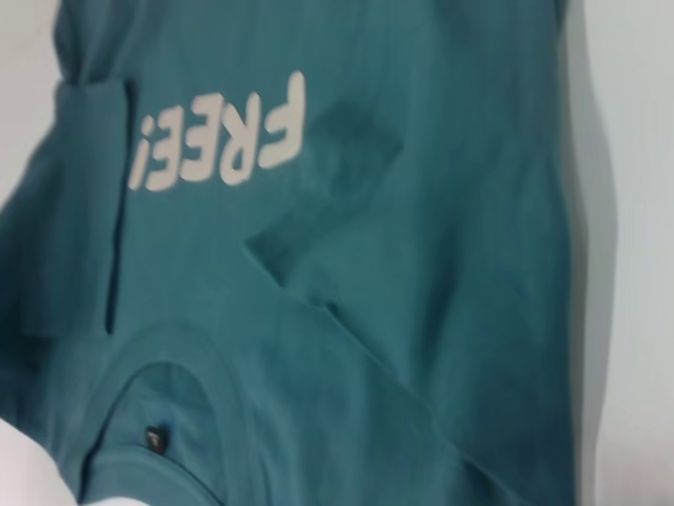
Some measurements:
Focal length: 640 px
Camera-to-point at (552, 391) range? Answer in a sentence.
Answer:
It's 20.2 centimeters away.
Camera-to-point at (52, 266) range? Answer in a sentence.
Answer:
It's 49.1 centimeters away.
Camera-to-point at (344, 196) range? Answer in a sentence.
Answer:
It's 28.3 centimeters away.
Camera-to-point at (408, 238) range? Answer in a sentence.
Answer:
It's 23.6 centimeters away.
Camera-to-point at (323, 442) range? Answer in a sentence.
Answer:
It's 26.7 centimeters away.
